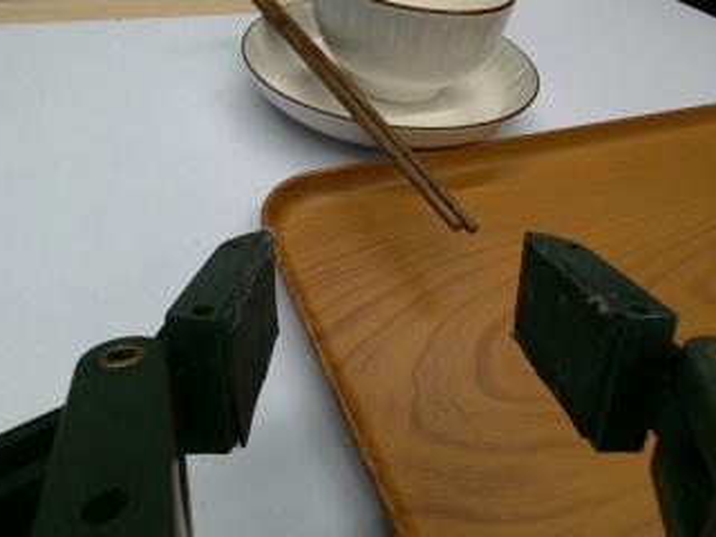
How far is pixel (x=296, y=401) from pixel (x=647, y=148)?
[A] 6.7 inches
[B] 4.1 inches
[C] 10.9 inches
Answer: [C] 10.9 inches
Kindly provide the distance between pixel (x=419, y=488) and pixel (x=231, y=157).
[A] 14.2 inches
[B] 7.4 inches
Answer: [B] 7.4 inches
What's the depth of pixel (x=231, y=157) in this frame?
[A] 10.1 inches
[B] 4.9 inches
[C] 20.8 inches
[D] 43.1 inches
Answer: [A] 10.1 inches
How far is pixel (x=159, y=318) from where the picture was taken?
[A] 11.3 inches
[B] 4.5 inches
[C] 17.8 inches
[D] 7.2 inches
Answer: [D] 7.2 inches
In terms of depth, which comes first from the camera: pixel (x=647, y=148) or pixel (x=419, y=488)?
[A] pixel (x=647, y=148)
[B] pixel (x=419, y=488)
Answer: [B] pixel (x=419, y=488)
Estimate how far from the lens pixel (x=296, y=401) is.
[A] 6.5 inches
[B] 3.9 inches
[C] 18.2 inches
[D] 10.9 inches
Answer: [A] 6.5 inches
